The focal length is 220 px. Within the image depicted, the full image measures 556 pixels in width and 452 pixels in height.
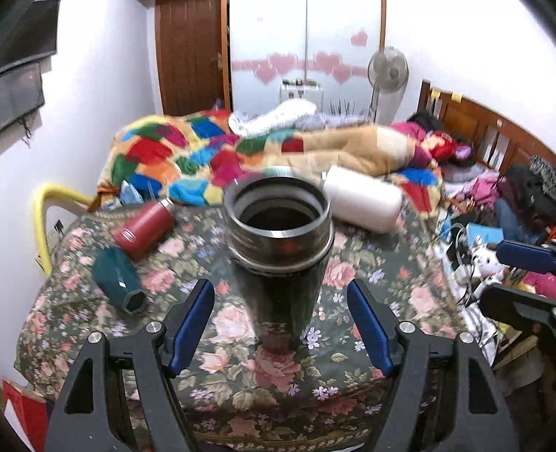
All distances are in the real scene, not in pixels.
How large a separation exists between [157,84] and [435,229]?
3082 mm

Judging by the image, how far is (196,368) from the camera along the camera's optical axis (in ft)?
0.779

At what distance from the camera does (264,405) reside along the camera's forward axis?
20.8 centimetres

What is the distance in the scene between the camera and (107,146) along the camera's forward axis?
1390mm

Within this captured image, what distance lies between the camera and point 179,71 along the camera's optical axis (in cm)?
204.6

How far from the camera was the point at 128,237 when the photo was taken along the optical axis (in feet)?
1.096

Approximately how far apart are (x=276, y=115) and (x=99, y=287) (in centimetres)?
98.7

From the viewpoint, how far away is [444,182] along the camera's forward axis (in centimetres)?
86.1

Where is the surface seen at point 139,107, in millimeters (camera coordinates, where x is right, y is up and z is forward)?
(-1536, 1306, 1869)

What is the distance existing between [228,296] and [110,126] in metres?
2.000

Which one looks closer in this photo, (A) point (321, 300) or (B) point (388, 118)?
(A) point (321, 300)

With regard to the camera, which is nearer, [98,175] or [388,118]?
[98,175]

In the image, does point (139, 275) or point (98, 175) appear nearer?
point (139, 275)

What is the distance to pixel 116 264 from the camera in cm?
28.5

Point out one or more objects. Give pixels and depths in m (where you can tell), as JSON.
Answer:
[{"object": "red bottle", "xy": [143, 227], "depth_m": 0.357}, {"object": "teal cup", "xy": [119, 281], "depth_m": 0.266}, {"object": "white cup", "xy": [364, 205], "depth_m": 0.349}, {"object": "tall black steel cup", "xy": [281, 267]}, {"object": "floral tablecloth", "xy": [371, 281]}]

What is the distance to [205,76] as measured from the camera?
214.3 cm

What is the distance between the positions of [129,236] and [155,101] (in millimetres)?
2801

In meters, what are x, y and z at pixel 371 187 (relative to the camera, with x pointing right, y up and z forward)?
(0.158, 0.066, 0.353)
